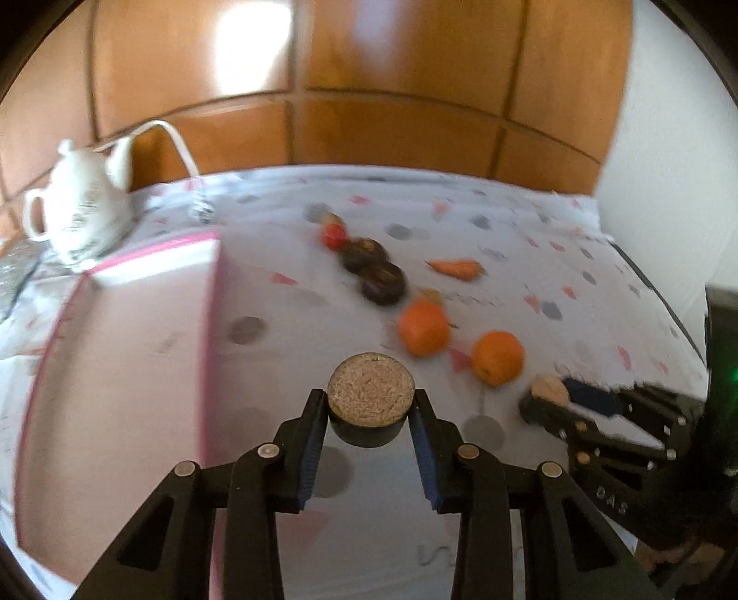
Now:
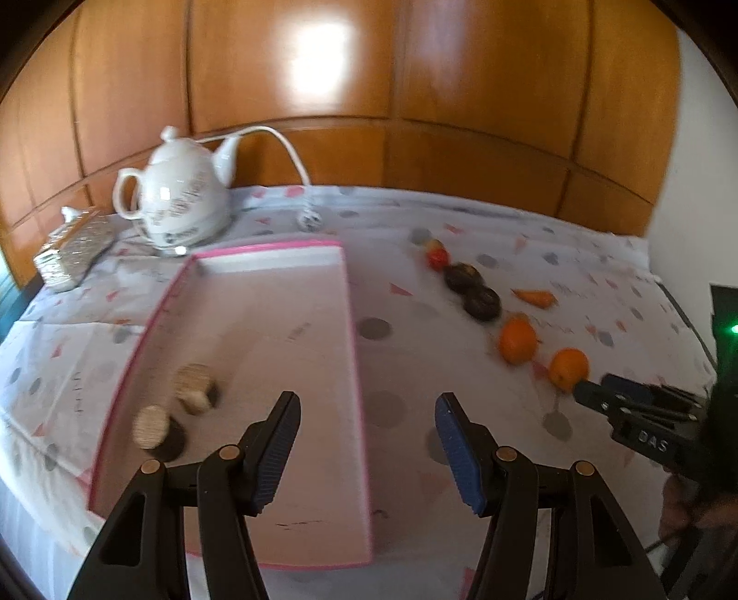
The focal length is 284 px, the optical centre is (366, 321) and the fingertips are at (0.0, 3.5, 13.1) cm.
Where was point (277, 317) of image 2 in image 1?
[152, 329]
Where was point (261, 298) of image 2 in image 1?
[141, 310]
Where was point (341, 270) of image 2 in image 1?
[214, 267]
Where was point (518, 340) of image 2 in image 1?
[423, 327]
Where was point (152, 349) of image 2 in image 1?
[52, 379]
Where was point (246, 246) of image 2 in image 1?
[130, 254]
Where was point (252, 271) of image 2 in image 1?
[137, 280]
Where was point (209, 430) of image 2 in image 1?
[85, 463]
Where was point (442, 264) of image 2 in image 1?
[338, 242]
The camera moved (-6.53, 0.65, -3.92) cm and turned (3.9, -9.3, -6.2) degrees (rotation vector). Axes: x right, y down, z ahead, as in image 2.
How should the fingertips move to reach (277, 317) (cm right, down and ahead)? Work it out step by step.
Same point in image 1: (152, 329)
Lens distortion: too large to triangulate
Estimated depth ≈ 25.5 cm
Right of the camera ≈ -8.2 cm
Down from the camera ≈ -0.3 cm
From the fingertips = (right, down, depth) - fingertips = (-8.2, -0.3, 25.5) - (0.0, 3.5, 13.1) = (-8.2, -3.8, 12.4) cm
Is that point where the fingertips would close? no
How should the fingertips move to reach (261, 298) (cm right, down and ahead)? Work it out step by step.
Same point in image 1: (141, 310)
Lens distortion: too large to triangulate
Estimated depth ≈ 27.3 cm
Right of the camera ≈ -10.5 cm
Down from the camera ≈ -2.3 cm
From the fingertips = (right, down, depth) - fingertips = (-10.5, -2.3, 27.3) - (0.0, 3.5, 13.1) = (-10.5, -5.8, 14.2) cm
Is that point where the fingertips would close? no
